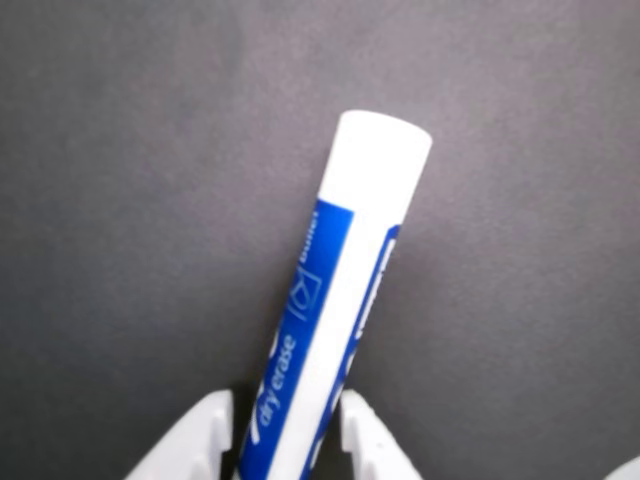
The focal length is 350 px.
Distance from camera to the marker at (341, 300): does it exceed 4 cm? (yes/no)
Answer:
Yes.
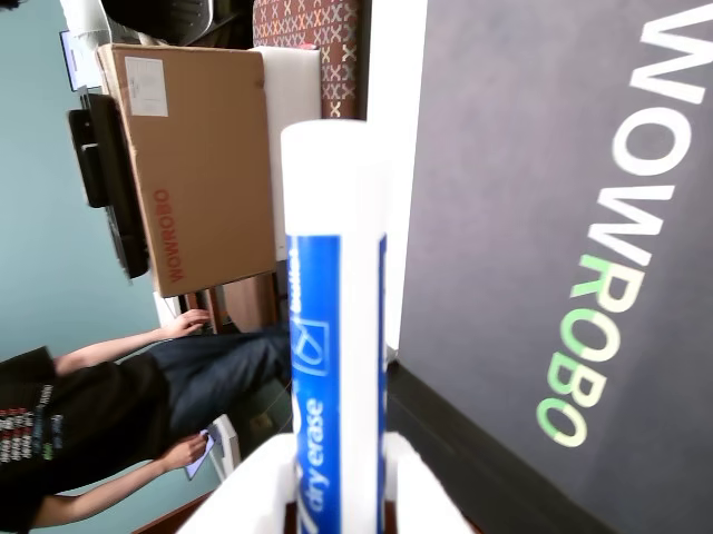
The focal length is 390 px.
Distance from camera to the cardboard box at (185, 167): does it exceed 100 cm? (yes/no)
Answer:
No.
